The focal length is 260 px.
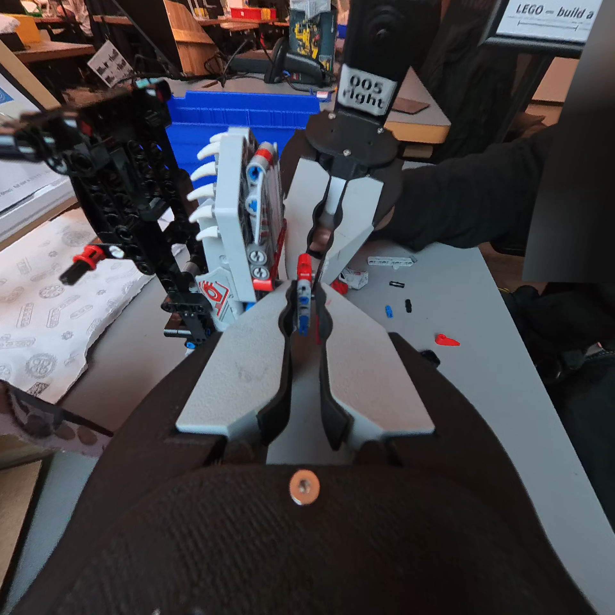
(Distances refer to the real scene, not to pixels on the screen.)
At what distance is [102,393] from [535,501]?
1.029 feet

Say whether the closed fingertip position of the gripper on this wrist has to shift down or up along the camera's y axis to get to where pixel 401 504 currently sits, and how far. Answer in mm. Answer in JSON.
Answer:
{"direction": "down", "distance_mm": 51}

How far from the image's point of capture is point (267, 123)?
51.0cm

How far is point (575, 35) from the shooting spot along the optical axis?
49.1 cm

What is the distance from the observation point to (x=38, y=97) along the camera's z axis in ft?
0.927

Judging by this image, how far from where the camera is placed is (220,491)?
49 millimetres

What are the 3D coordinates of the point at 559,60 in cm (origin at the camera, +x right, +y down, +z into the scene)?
(332.7, -326.3, 341.2)

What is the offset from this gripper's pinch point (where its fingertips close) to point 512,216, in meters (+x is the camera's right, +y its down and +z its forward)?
(0.266, -0.104, 0.182)

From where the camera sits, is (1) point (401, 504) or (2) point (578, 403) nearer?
(1) point (401, 504)

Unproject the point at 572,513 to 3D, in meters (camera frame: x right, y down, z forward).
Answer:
(0.166, 0.130, 0.162)

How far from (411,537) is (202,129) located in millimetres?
437

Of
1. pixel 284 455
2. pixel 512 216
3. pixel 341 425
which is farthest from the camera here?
pixel 512 216

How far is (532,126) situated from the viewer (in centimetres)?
83.7

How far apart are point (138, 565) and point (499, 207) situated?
1.395 feet

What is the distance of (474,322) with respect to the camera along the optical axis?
265mm

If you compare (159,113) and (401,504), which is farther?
(159,113)

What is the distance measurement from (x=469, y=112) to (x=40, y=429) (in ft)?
4.228

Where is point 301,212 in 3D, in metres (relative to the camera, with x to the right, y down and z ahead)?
(-0.004, -0.063, 0.170)

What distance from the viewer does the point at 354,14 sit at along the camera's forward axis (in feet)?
0.471

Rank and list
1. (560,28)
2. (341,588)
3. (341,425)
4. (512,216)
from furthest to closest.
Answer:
1. (560,28)
2. (512,216)
3. (341,425)
4. (341,588)

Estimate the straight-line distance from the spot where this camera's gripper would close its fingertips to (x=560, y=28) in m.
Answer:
0.787

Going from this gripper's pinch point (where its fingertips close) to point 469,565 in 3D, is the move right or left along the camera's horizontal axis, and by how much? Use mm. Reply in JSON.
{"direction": "right", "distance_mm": 26}

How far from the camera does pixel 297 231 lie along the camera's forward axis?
6.48 inches

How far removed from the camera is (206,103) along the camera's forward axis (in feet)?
1.594

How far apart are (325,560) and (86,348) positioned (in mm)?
260

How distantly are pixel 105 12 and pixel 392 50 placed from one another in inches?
167.88

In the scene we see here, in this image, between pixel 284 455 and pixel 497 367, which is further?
pixel 497 367
